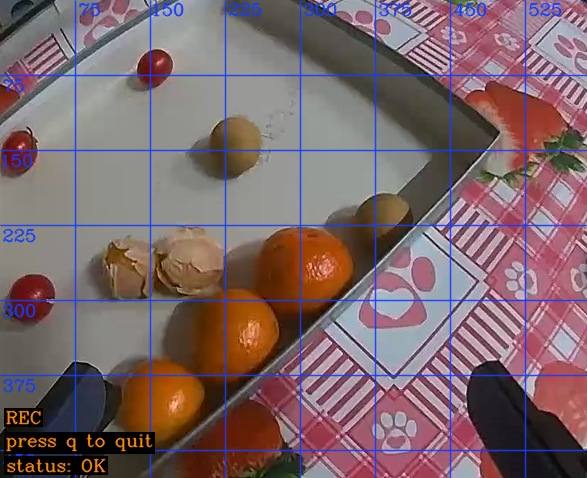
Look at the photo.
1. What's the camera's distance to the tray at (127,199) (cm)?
21.6 centimetres
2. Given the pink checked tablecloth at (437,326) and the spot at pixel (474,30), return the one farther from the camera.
the spot at pixel (474,30)
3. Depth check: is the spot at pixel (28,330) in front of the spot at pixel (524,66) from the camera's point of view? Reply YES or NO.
YES
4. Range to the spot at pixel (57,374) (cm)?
17.9 centimetres
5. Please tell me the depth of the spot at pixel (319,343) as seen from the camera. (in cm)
18.6 centimetres
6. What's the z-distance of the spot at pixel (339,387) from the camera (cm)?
17.7 centimetres
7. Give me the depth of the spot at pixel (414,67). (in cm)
20.4 centimetres
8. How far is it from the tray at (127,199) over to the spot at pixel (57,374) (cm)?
9.7 centimetres
